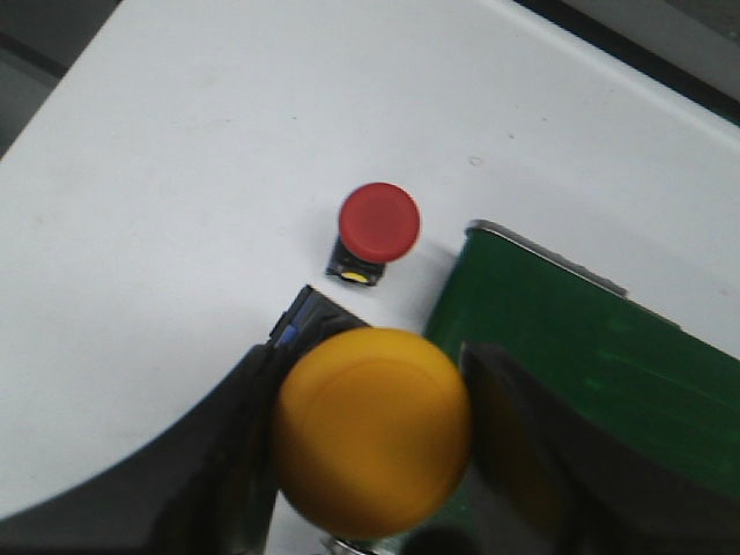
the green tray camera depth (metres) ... 0.269
